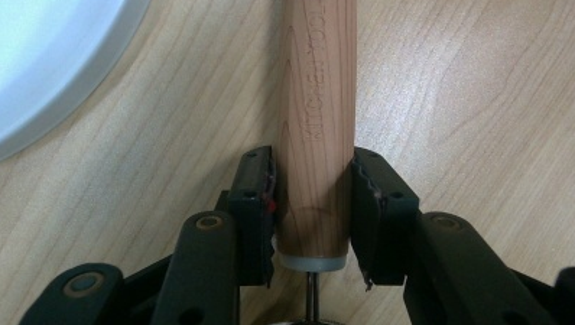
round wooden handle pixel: x=317, y=127
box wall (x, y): box wall not visible
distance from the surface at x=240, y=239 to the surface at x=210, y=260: 1.3 cm
